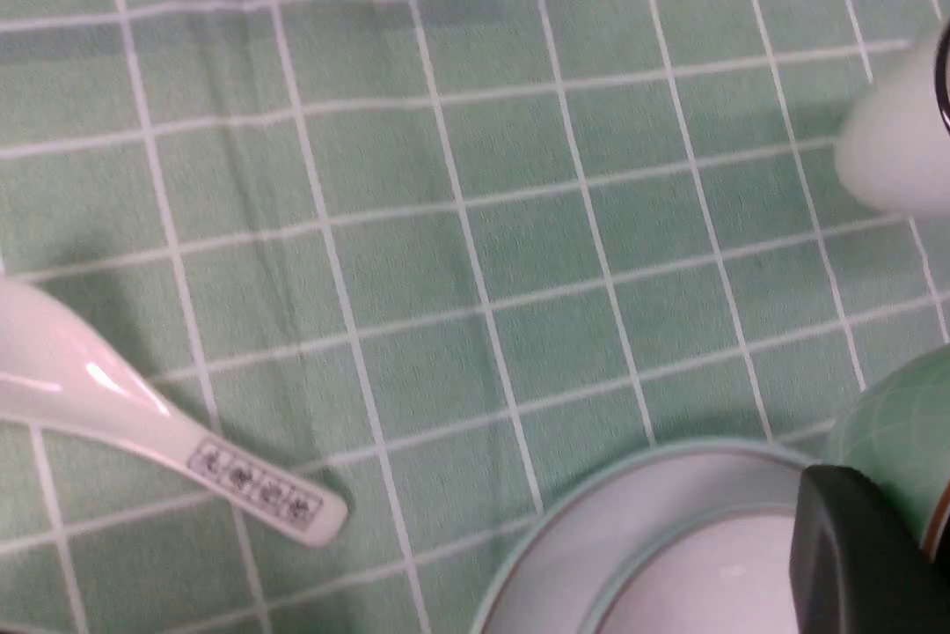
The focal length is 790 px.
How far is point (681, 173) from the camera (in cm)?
30.5
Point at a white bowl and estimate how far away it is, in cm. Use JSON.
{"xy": [697, 481], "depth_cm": 27.4}
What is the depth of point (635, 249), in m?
0.29
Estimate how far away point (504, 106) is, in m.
0.28
